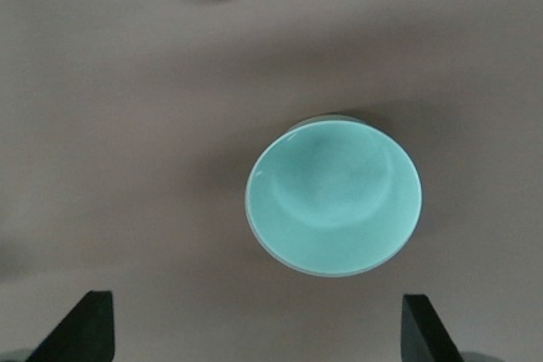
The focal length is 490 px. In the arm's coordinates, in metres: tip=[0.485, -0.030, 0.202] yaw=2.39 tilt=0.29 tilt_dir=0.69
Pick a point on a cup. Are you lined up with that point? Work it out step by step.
Cup: at (333, 192)
Spot straight below the gripper: (286, 97)
Offset right in the image ≈ 0.035 m
Offset up in the image ≈ -0.078 m
Image right, in the arm's axes = (cos(yaw), sin(yaw)) = (cos(2.39), sin(2.39)) = (-0.731, 0.683)
Image up, in the arm's axes = (-sin(yaw), cos(yaw)) = (-0.683, -0.731)
Move = offset right × image right + offset up × image up = 0.035 × (-0.731, 0.683) + (-0.078) × (-0.683, -0.731) = (0.028, 0.081) m
New position = tip + move = (0.485, -0.030) + (0.028, 0.081) = (0.513, 0.051) m
Length of the move = √(0.028² + 0.081²) = 0.086 m
Lined up (within 0.02 m)? 0.086 ≥ 0.02, so no
